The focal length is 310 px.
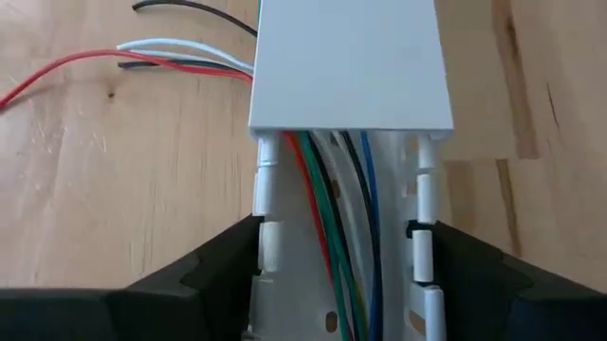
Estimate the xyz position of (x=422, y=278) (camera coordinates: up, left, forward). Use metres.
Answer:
(-0.030, -0.033, 0.086)

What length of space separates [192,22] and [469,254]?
15.9 cm

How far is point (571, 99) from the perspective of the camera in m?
0.140

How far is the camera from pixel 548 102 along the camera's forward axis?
0.140 metres

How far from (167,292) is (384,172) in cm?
8.9

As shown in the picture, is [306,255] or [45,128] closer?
[306,255]

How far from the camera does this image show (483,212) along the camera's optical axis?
0.422ft

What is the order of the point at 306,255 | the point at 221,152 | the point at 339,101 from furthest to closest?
1. the point at 221,152
2. the point at 306,255
3. the point at 339,101

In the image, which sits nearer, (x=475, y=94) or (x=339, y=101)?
(x=339, y=101)

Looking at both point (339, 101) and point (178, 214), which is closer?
point (339, 101)

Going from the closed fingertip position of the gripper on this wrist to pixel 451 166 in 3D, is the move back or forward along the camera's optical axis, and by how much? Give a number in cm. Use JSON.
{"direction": "forward", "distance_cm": 2.4}

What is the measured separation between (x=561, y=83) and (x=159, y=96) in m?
0.189

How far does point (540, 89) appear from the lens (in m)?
0.141

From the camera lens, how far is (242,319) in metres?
0.086

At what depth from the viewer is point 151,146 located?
0.139 metres

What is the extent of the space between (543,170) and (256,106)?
0.128m

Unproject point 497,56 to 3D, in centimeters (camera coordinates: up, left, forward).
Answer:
(5.6, -9.2, 14.6)

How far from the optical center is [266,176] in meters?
0.090

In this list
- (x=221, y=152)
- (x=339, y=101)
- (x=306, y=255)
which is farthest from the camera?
(x=221, y=152)

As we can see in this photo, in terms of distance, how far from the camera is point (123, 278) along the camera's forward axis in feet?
0.411

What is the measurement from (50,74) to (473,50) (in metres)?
0.207

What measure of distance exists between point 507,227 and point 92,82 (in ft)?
0.657

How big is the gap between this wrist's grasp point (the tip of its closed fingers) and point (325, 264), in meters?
0.017

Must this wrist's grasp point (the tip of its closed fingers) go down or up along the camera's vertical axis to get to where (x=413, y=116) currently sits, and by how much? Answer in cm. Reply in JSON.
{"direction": "up", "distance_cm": 3.4}

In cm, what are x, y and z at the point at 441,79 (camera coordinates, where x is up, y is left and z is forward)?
(2.6, -3.8, 8.5)

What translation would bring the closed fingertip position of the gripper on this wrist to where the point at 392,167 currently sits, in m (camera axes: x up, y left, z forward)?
(0.021, -0.024, 0.011)

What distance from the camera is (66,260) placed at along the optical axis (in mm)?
128
